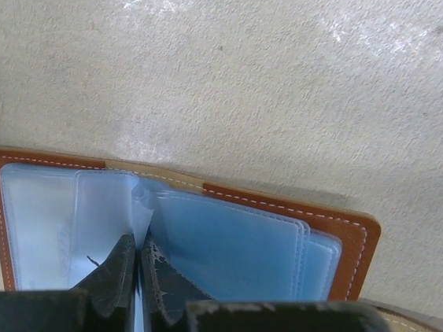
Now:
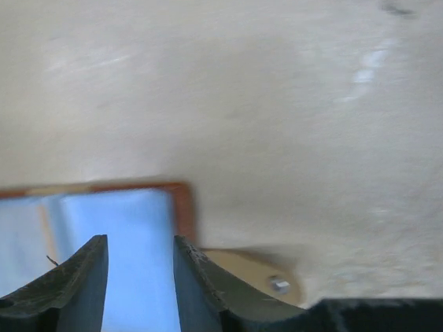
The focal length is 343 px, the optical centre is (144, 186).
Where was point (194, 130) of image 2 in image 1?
out of view
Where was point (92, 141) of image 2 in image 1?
[390, 95]
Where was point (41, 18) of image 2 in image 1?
out of view
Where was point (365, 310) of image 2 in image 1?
on the gripper
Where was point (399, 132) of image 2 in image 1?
out of view
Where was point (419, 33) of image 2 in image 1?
out of view
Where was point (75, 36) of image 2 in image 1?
out of view
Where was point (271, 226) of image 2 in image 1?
out of view
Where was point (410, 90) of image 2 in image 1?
out of view
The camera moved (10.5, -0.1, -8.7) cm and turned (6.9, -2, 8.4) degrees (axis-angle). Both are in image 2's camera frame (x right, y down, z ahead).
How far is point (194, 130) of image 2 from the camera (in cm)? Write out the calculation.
Same point in image 1: out of view, so can't triangulate
Depth ≈ 17.4 cm
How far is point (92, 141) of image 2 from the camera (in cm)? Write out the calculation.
Same point in image 1: (390, 95)
Lens distortion: too large to triangulate
Depth ≈ 19.2 cm
